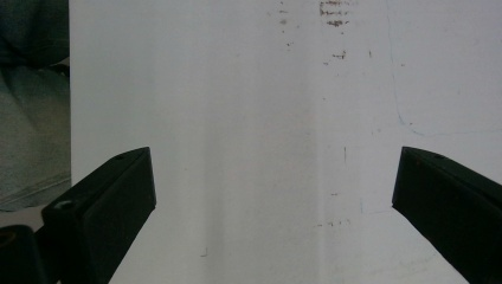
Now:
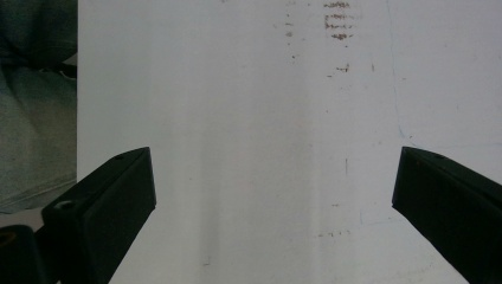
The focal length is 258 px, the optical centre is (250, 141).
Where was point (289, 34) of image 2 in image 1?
[283, 22]
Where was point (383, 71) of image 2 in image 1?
[380, 57]
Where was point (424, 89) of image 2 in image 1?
[424, 75]
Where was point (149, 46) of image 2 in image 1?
[142, 37]
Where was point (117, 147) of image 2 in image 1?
[112, 139]
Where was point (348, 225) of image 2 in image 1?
[348, 214]
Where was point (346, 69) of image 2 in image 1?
[342, 56]
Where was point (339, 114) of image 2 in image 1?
[336, 101]
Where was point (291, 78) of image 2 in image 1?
[287, 66]
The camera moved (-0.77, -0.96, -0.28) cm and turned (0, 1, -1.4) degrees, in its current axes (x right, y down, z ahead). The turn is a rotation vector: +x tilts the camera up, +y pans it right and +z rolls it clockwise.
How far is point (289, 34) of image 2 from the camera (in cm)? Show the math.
Match in image 1: (283, 22)
Lens distortion: small
Corrected for the turn = (283, 22) rotated by (0, -1, 1.4) degrees = (281, 23)
Parallax in y = 23 - 34 = -11 px
Pixels from centre = 23 - 141 = -118 px
Depth = (focal length · move down - pixels from centre · move ahead) / parallax = (258 · (-0.96) - (-118) · (-0.28)) / (-11) = (-247.68 - 33.04) / (-11) = -280.72 / (-11) = 25.5 cm
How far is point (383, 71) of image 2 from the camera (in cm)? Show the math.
Match in image 1: (380, 57)
Lens distortion: small
Corrected for the turn = (380, 57) rotated by (0, -1, 1.4) degrees = (376, 61)
Parallax in y = 61 - 71 = -10 px
Pixels from centre = 61 - 141 = -80 px
Depth = (focal length · move down - pixels from centre · move ahead) / parallax = (258 · (-0.96) - (-80) · (-0.28)) / (-10) = (-247.68 - 22.4) / (-10) = -270.08 / (-10) = 27.0 cm
